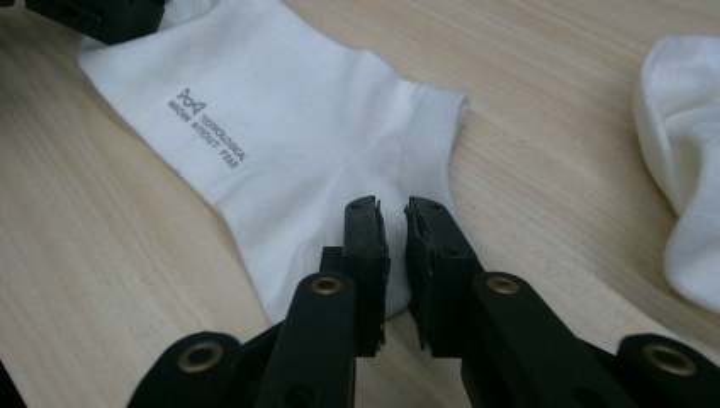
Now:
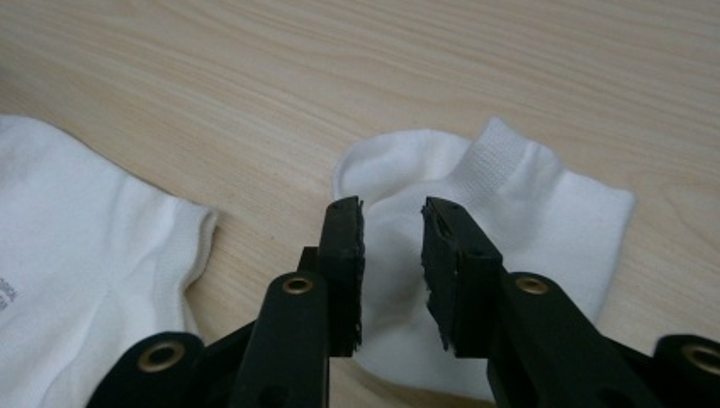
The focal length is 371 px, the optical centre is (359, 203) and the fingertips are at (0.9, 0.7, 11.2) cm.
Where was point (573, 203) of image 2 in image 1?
out of view
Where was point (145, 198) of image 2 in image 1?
[383, 75]
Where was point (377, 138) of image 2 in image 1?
[685, 39]
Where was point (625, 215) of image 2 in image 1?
out of view
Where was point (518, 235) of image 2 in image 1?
out of view
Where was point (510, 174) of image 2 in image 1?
out of view
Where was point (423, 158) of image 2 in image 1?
out of view
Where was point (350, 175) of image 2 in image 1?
[659, 74]
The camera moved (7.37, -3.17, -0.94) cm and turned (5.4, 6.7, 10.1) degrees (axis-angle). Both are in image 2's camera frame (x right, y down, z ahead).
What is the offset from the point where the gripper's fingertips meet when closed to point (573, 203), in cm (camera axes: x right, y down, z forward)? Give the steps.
Same point in image 1: out of view, so can't triangulate
Depth by eye ≈ 12.2 cm
Right of the camera = (x - centre x) × depth / focal length = (573 - 359) × 12.2 / 371 = 7.0 cm
Down from the camera = (y - centre y) × depth / focal length = (203 - 203) × 12.2 / 371 = 0.0 cm
From the fingertips = (right, down, depth) - fingertips = (7.0, 0.0, 12.2) - (0.9, 0.7, 11.2) = (6.1, -0.7, 1.0) cm
If I closed now, would that point be between the fingertips? no
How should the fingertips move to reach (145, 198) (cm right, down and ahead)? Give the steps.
Same point in image 1: (383, 75)
Lens distortion: small
Without the rotation = (383, 75) rotated by (-5.4, -6.7, -10.1) degrees = (320, 114)
Parallax in x = 320 - 145 = 175 px
Pixels from centre = 320 - 359 = -39 px
Depth = (focal length × move right - pixels from centre × move ahead) / parallax = (371 × 7.37 - (-39) × (-0.94)) / 175 = (2734.27 - 36.66) / 175 = 2697.61 / 175 = 15.4 cm
Right of the camera = (x - centre x) × depth / focal length = (145 - 359) × 15.4 / 371 = -8.9 cm
Down from the camera = (y - centre y) × depth / focal length = (198 - 203) × 15.4 / 371 = -0.2 cm
From the fingertips = (right, down, depth) - fingertips = (-8.9, -0.2, 15.4) - (0.9, 0.7, 11.2) = (-9.8, -0.9, 4.2) cm
If I closed now, would that point be between the fingertips? no
